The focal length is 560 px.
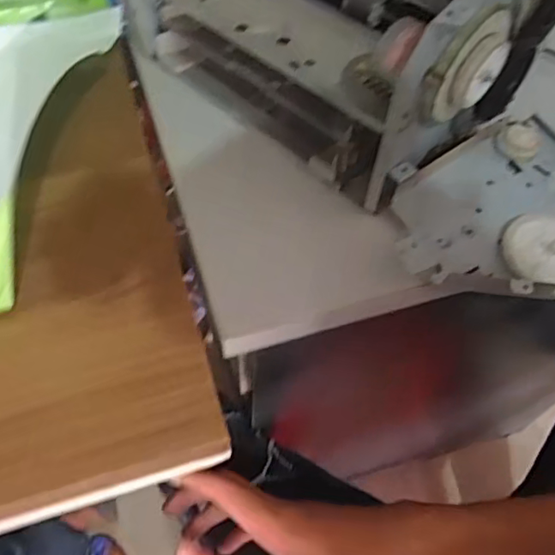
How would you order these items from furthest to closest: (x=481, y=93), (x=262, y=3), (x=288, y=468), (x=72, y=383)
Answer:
(x=288, y=468)
(x=262, y=3)
(x=481, y=93)
(x=72, y=383)

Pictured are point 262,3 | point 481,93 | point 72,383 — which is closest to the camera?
point 72,383

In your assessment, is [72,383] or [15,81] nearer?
[72,383]

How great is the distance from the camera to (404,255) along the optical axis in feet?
1.328

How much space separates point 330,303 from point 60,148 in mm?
274

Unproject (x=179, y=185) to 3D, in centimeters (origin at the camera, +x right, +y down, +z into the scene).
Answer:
(-8.1, -7.5, 45.5)

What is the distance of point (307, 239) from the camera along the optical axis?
0.444 metres

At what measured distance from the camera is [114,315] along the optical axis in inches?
15.58

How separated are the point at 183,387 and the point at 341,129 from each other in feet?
0.747

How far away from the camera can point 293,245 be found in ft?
1.450

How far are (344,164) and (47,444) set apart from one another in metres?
0.300

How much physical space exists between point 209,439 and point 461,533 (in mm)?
182

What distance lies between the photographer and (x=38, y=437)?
1.152 ft

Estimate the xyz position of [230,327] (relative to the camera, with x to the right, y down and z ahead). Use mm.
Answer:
(-35, 35, 402)

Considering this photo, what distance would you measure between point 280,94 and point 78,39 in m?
0.220

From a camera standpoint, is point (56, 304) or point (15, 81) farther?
point (15, 81)

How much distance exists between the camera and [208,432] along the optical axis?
1.179 ft

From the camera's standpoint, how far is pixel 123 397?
1.192 ft

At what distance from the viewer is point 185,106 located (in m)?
0.514

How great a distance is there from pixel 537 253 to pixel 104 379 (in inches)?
12.78

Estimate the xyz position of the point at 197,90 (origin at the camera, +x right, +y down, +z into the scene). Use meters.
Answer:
(-0.076, -0.175, 0.520)

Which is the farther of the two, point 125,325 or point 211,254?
point 211,254

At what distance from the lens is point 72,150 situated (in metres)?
0.486
